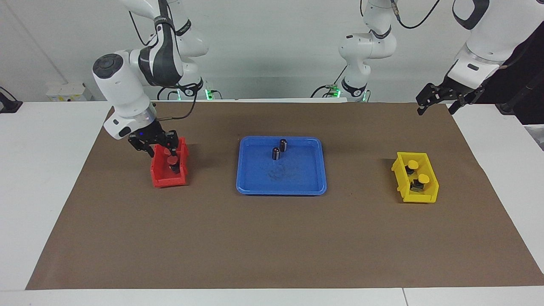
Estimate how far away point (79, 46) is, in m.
1.63
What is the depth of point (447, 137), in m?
1.14
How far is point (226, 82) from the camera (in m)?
1.93
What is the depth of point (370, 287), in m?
0.79
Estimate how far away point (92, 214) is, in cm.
90.7
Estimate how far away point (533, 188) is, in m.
1.01
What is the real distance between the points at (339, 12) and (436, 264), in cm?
138.2
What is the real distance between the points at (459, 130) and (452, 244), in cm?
56.1
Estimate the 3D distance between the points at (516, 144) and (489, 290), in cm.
69.9
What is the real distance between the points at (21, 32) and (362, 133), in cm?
201.4
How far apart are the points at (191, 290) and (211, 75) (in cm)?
146.4
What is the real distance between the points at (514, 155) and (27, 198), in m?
1.91
